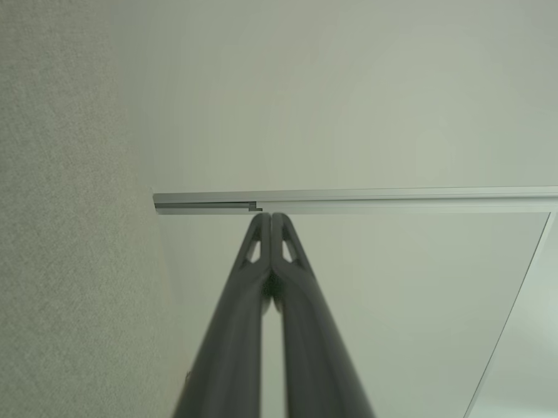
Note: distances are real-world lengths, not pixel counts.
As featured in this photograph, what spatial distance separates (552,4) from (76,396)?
3.116 ft

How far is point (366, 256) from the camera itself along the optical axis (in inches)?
33.28

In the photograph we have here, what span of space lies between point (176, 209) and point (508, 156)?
0.812 m

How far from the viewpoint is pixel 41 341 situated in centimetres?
20.2

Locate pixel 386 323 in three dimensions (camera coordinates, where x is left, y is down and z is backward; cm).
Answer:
(-33.5, 35.4, -96.6)

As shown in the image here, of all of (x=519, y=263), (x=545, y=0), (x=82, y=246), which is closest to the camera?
(x=82, y=246)

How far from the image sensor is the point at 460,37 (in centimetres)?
59.6

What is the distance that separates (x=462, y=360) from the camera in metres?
1.056

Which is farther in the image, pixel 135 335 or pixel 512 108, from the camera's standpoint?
pixel 512 108

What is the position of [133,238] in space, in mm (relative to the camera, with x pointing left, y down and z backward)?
(164, 32, -347)

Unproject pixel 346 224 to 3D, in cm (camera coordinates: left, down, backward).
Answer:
(-17.4, 4.0, -79.8)

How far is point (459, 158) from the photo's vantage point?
2.359ft

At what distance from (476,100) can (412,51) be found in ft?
0.612

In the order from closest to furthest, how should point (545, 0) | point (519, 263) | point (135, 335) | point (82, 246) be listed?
point (82, 246) < point (135, 335) < point (545, 0) < point (519, 263)

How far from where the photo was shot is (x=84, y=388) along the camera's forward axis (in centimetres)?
24.5

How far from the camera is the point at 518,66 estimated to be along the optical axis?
24.62 inches

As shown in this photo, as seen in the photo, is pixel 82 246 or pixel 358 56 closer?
pixel 82 246

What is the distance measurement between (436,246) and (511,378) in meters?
0.690

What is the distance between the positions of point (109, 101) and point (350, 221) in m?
0.618

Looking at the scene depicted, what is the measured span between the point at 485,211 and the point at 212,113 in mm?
714

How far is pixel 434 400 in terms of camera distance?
116.5 cm

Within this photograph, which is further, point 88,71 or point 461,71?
point 461,71

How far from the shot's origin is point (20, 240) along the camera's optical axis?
0.188m
